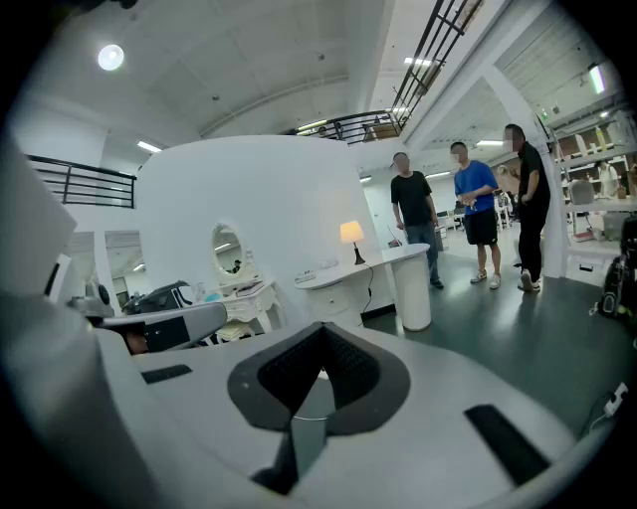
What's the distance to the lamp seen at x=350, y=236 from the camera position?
1.20 m
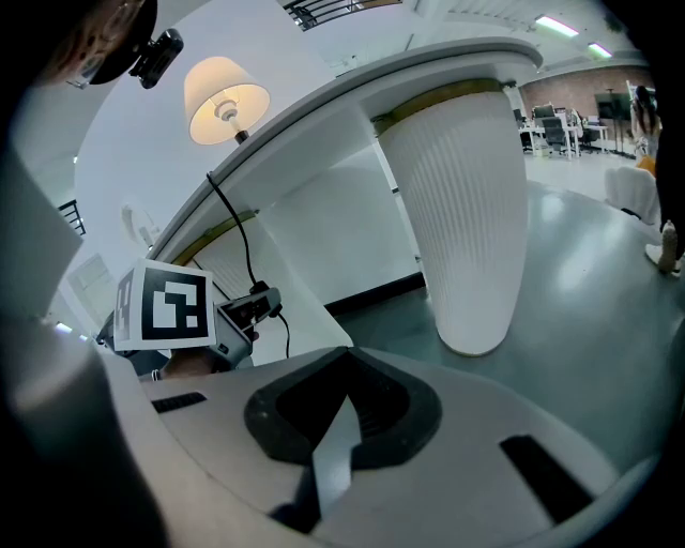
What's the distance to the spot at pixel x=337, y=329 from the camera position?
0.70 m
